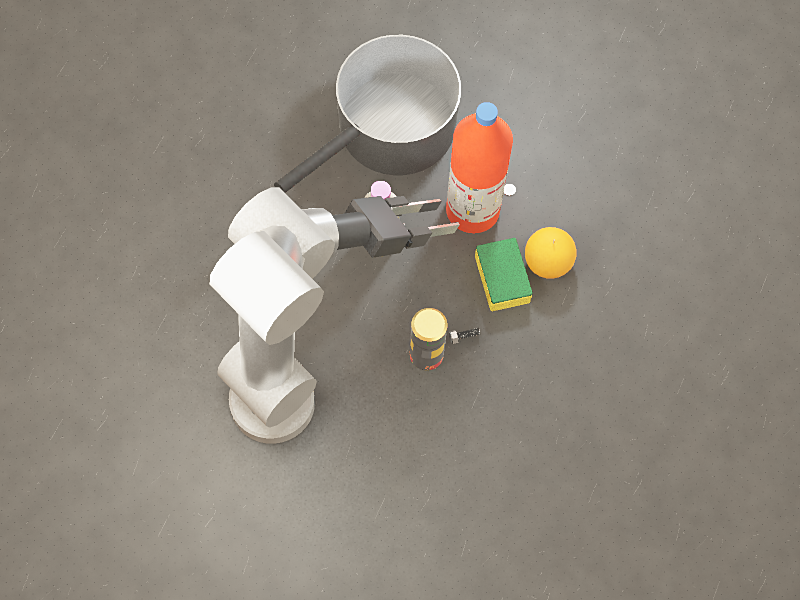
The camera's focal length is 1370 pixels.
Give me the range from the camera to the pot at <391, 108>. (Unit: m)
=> 2.30 m.
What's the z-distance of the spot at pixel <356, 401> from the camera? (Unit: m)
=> 2.10 m.
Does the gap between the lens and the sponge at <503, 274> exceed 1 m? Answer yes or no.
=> Yes.
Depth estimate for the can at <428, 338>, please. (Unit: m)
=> 2.00 m.
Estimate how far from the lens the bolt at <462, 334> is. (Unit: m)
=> 2.13 m.
